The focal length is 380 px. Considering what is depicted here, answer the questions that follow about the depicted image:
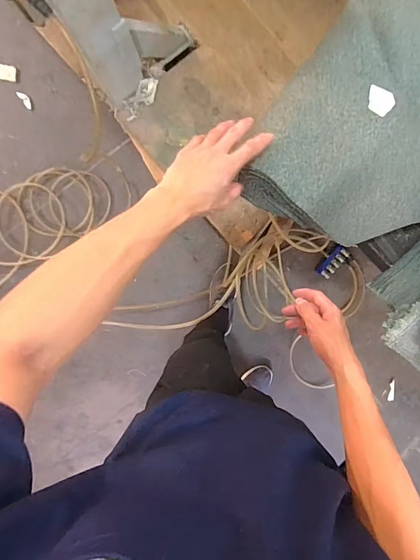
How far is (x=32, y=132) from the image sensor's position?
1533mm

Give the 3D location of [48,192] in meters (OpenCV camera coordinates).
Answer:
(-0.540, -0.303, 1.490)

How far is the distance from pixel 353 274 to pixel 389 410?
572 millimetres

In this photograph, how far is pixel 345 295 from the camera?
147.1cm

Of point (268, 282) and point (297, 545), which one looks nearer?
point (297, 545)

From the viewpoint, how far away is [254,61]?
1223 millimetres

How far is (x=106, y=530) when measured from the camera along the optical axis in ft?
0.765

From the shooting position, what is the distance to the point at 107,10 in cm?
91.8

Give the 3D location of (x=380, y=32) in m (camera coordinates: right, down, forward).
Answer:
(0.303, -0.430, 0.638)

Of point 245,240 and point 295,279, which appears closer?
point 245,240

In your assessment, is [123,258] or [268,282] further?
[268,282]

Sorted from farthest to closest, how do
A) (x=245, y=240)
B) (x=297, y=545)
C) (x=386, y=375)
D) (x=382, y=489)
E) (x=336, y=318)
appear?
(x=386, y=375) → (x=245, y=240) → (x=336, y=318) → (x=382, y=489) → (x=297, y=545)

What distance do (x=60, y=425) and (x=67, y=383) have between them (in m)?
0.151

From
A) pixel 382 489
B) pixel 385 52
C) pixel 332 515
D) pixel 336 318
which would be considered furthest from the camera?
pixel 385 52

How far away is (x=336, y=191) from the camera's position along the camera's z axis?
1.915 ft

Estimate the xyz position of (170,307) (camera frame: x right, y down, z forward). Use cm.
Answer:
(-11.9, 10.2, 138.5)

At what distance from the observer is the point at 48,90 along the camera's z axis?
5.024 feet

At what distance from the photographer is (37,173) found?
1495 mm

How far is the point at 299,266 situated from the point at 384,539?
1143 mm

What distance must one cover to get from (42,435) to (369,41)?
1.438 metres

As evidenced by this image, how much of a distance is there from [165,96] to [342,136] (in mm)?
799

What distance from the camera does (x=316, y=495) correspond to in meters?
0.345

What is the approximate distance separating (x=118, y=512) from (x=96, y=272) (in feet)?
0.758
